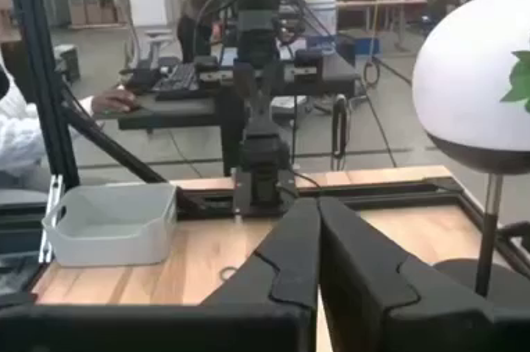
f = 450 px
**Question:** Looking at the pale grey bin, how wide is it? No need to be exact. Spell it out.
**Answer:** Eight inches

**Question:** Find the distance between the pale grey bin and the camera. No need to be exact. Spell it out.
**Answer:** Thirty-two inches

